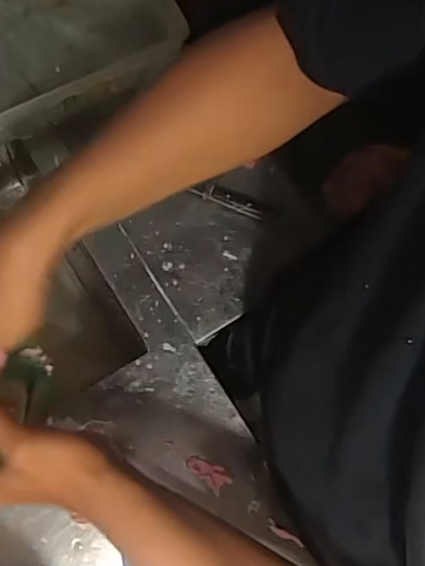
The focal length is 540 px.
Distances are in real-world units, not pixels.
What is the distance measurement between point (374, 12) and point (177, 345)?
354 mm

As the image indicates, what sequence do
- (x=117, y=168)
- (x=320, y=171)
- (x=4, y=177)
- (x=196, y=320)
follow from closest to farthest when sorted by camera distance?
(x=117, y=168)
(x=196, y=320)
(x=320, y=171)
(x=4, y=177)

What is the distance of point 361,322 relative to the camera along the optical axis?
1.092 feet

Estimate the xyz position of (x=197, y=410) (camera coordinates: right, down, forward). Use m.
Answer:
(-0.019, 0.127, 0.554)

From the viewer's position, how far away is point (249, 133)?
1.268ft

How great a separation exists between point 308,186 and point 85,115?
28.3 cm

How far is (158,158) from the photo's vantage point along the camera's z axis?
36.7 centimetres

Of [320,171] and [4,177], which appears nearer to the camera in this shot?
[320,171]

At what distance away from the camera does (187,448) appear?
1.782ft

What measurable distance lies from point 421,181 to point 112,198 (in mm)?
191

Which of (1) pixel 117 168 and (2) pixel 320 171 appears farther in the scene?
(2) pixel 320 171

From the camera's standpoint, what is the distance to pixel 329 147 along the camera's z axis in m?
0.65

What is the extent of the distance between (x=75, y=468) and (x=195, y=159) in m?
0.23

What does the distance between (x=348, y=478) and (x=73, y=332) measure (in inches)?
21.42

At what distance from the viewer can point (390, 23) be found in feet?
1.11

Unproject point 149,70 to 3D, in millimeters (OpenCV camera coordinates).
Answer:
(-75, -247, 600)

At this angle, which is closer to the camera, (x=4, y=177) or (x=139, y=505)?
(x=139, y=505)

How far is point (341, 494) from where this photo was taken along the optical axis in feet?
1.24

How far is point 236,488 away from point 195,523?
7.03 inches

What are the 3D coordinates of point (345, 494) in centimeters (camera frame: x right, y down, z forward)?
(8.3, 13.6, 37.4)

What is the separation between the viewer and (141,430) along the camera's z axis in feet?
1.77

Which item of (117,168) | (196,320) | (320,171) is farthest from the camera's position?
(320,171)

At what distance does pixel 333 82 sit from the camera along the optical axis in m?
0.36
